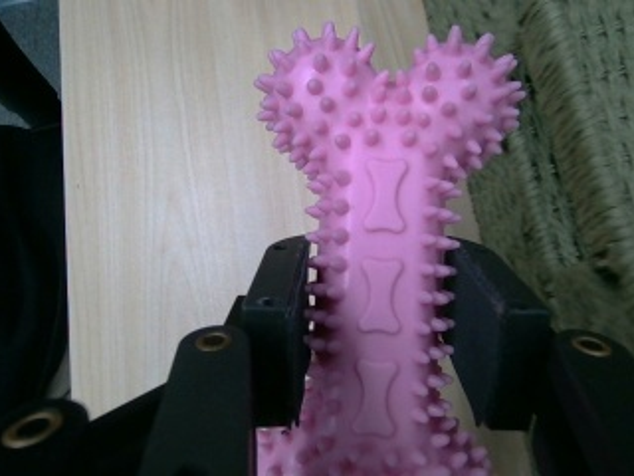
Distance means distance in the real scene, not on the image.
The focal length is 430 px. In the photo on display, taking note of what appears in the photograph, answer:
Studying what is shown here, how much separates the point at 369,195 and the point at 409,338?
0.025 metres

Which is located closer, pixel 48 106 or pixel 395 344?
pixel 395 344

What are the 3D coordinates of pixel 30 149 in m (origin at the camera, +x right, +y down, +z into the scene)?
(-0.249, -0.077, 0.381)

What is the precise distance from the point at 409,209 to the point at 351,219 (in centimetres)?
1.0

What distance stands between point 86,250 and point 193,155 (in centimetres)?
8.6

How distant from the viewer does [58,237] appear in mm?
351

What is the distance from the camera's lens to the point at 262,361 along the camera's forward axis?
6.7cm

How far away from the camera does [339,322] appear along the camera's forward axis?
0.074 metres

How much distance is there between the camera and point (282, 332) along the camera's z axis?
0.213 ft

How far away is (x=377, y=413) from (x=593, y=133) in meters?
0.223

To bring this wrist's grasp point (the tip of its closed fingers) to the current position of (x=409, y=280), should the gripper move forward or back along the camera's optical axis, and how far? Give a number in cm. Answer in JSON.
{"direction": "back", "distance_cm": 3.9}

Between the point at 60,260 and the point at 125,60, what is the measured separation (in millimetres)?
165

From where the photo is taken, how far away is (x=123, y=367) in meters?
0.247

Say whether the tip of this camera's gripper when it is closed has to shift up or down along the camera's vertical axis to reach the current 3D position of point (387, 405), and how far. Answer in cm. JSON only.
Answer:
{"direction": "down", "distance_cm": 2.1}

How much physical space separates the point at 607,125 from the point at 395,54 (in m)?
0.128

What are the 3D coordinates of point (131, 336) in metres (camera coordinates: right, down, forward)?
(-0.106, 0.056, 0.250)

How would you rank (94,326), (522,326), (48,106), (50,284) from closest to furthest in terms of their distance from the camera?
1. (522,326)
2. (94,326)
3. (50,284)
4. (48,106)

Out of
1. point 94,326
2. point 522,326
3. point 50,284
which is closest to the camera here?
point 522,326

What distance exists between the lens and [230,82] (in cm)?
27.6

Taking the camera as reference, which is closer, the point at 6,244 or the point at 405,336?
the point at 405,336

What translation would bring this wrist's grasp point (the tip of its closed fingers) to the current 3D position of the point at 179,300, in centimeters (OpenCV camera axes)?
(-9.2, 3.0, 13.9)

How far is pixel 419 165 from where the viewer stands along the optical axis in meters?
0.075

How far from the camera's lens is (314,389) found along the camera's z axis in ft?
0.249

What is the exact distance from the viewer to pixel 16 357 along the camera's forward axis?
32.1cm

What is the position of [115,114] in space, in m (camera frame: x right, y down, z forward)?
(-0.130, -0.080, 0.282)

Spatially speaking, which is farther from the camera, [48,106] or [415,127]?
[48,106]

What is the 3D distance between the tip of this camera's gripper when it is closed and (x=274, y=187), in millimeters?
155
